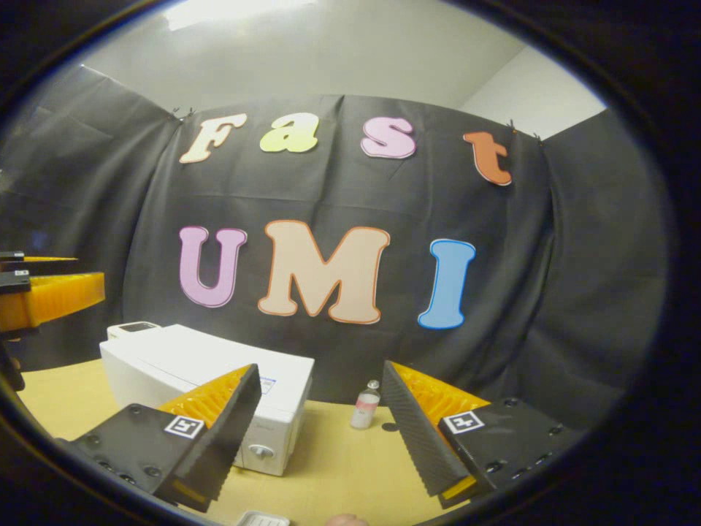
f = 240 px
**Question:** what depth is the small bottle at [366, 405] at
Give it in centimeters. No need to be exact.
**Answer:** It's 51cm away.

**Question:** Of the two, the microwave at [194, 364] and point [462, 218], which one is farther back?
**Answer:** Looks like point [462, 218].

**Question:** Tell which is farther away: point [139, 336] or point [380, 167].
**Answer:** Point [380, 167], I'd say.

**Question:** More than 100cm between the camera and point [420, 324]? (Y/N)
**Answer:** N

